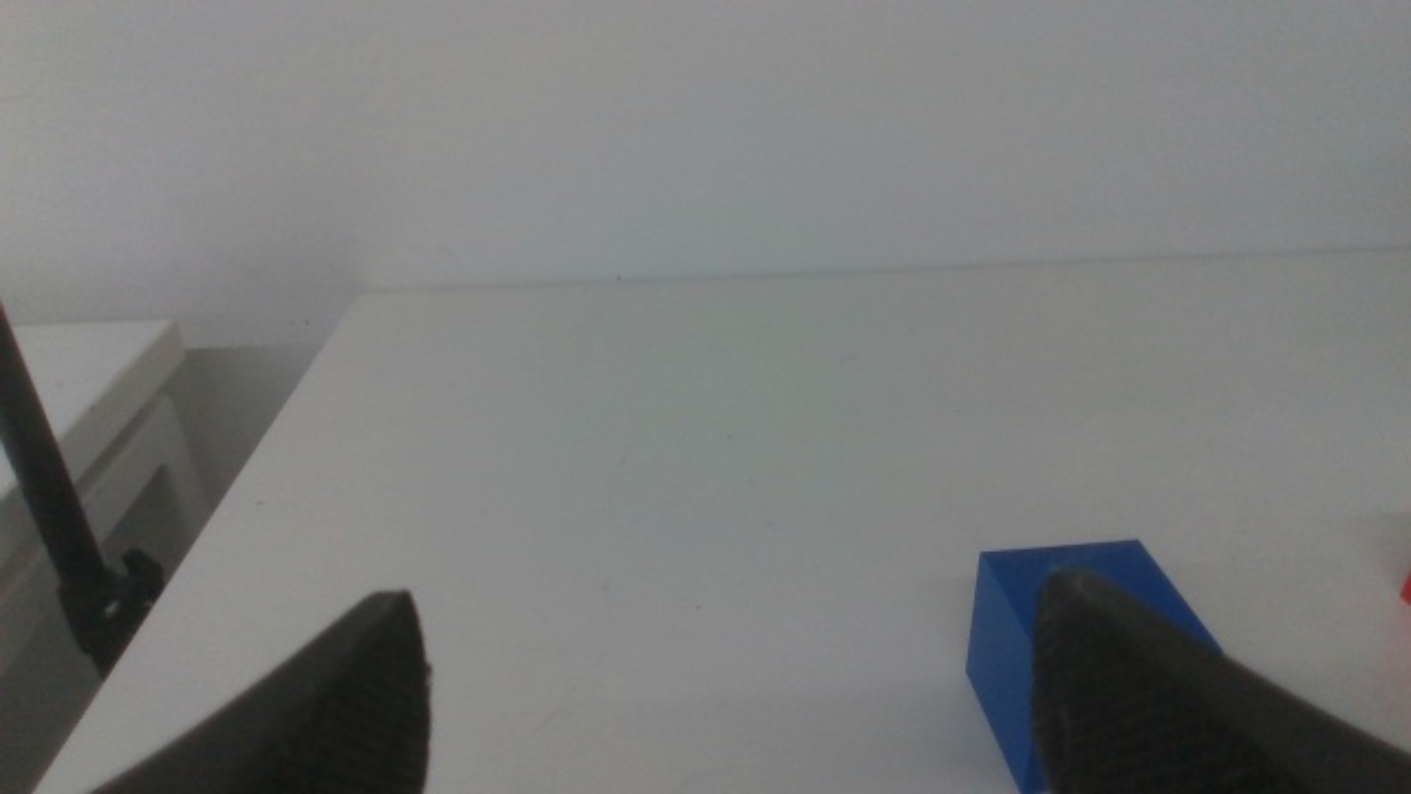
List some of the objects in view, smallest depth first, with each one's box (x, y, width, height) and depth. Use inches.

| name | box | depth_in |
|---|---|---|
| blue box | [966, 540, 253, 254] | 11.7 |
| black pole | [0, 304, 163, 373] | 17.4 |

